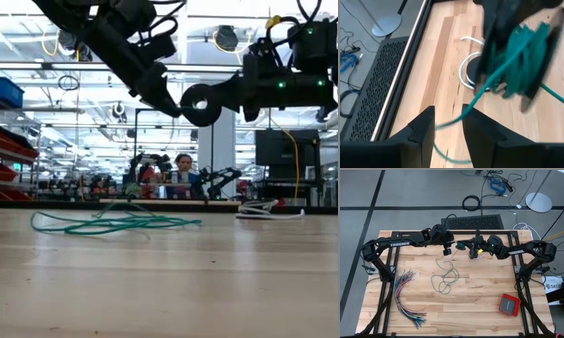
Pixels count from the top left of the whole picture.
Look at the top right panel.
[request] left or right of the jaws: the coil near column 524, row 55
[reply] right
